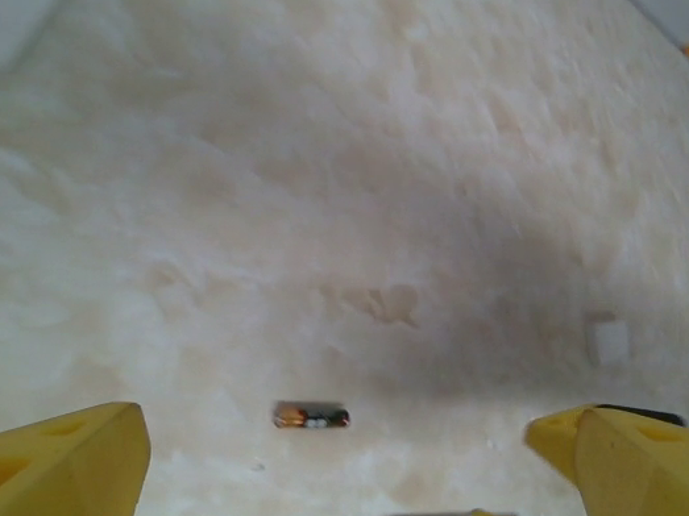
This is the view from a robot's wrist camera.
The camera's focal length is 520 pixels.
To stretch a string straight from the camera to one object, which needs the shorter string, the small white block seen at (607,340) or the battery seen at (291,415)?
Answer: The battery.
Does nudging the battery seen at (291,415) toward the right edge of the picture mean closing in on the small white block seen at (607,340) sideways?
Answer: Yes.
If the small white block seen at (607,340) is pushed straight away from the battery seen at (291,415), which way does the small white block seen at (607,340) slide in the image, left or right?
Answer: Right.
